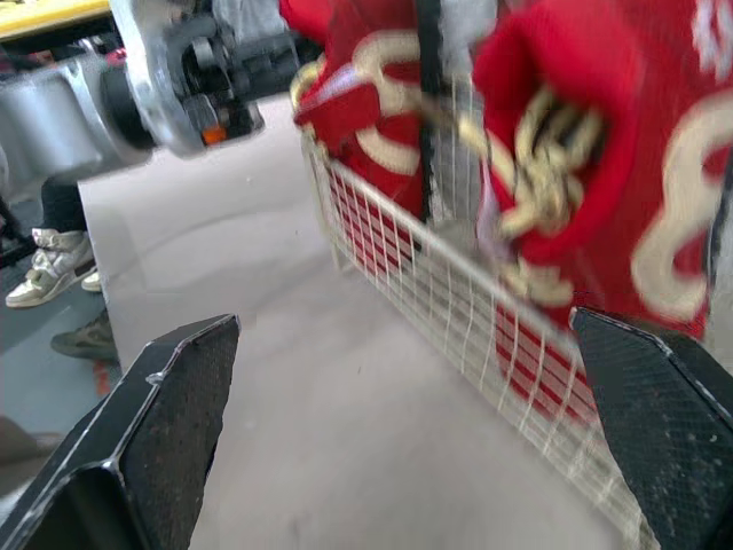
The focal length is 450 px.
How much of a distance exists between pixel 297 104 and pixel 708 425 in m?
0.193

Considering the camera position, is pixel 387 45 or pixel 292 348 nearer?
pixel 387 45

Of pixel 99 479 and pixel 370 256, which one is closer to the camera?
pixel 99 479

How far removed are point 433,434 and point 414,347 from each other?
57 mm

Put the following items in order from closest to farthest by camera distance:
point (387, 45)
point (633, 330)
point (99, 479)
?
point (99, 479) → point (633, 330) → point (387, 45)

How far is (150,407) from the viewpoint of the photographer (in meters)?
0.064

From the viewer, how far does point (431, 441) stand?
22.7 cm

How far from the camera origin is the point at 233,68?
231 mm

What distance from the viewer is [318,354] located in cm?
27.7

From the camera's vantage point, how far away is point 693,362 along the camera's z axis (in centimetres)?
6.9

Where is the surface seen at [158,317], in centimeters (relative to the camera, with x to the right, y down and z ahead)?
(-14.8, 3.0, 31.9)

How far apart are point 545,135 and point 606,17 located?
35 mm

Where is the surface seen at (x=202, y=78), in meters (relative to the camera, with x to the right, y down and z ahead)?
(-0.085, -0.102, 0.230)

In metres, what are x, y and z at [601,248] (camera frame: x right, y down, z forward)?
(0.066, -0.008, 0.126)

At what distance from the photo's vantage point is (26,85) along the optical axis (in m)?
0.236

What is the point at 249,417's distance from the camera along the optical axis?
0.250 meters

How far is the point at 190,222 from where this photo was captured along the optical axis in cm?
40.7

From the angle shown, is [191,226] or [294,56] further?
[191,226]

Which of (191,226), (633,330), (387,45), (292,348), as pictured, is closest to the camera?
(633,330)

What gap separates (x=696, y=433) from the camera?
6.3cm

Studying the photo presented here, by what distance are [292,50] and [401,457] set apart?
0.704 feet

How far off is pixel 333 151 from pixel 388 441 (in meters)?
0.154

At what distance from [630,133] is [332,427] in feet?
0.633
